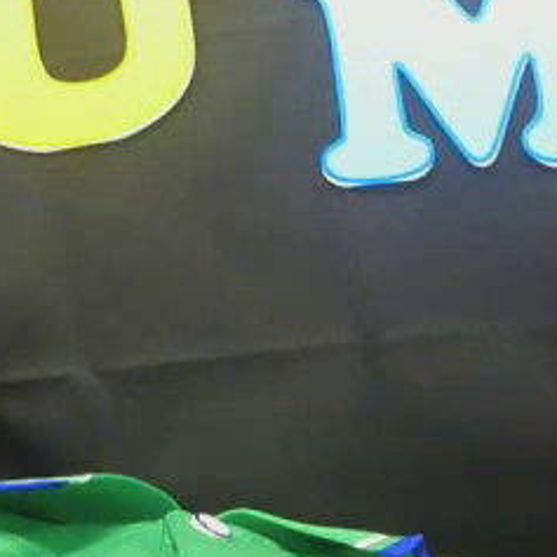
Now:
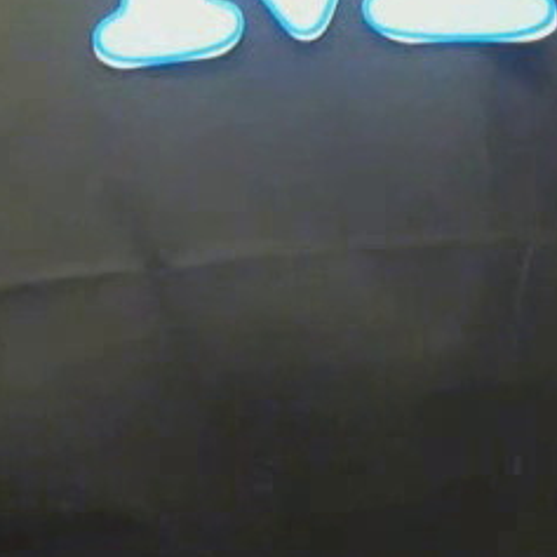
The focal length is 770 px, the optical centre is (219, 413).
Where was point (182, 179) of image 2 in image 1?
[391, 273]
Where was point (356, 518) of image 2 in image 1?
[518, 538]
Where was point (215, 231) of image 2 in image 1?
[416, 313]
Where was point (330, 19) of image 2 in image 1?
[499, 150]
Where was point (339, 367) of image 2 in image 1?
[508, 417]
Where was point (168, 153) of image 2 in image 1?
[380, 254]
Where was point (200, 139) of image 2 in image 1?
[405, 243]
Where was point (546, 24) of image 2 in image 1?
out of view
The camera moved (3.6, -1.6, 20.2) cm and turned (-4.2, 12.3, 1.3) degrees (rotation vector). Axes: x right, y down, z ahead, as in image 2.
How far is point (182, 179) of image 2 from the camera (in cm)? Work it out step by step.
Match in image 1: (391, 273)
Lens distortion: too large to triangulate
Estimated depth ≈ 57.3 cm
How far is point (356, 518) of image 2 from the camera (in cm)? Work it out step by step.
Match in image 1: (518, 538)
Lens distortion: too large to triangulate
Estimated depth ≈ 71.5 cm
